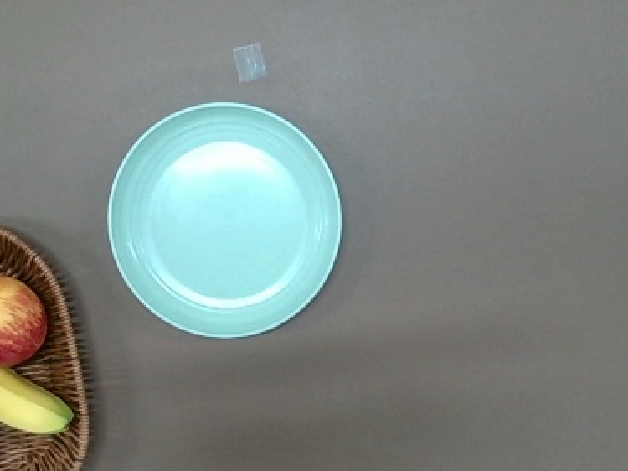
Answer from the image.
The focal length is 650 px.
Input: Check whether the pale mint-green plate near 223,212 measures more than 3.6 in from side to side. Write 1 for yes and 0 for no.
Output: 1
